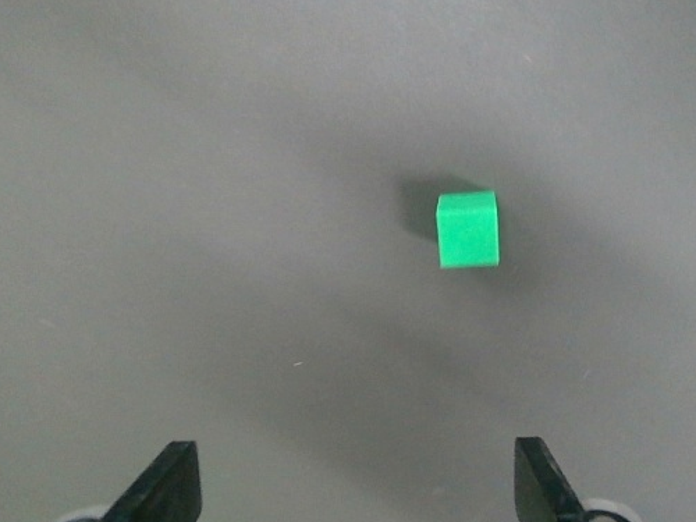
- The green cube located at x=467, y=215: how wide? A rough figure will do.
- ~3 cm.
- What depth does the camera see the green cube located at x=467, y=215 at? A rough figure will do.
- ~31 cm.
